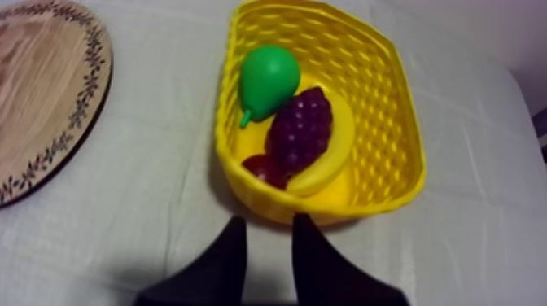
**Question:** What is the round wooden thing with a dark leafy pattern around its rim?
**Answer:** It looks like a decorated wooden board or plate.

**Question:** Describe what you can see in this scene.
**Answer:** A yellow basket holding some toy-like fruit sits on a pale tablecloth. A round wooden item with a patterned edge lies to the left, and two dark gripper fingers reach in from the bottom.

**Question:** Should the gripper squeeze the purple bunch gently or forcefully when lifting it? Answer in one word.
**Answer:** Gently

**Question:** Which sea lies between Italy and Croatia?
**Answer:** The Adriatic Sea

**Question:** I'd like to know the distance between the yellow basket at (391, 122) and the grapes at (299, 128). A rough figure will do.
**Answer:** 99 millimetres

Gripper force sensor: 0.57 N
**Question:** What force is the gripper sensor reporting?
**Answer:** The gripper force sensor reports 0.57 N.

**Question:** How far away from the viewer does the grapes at (299, 128) sit? A rough figure will do.
**Answer:** 290 millimetres

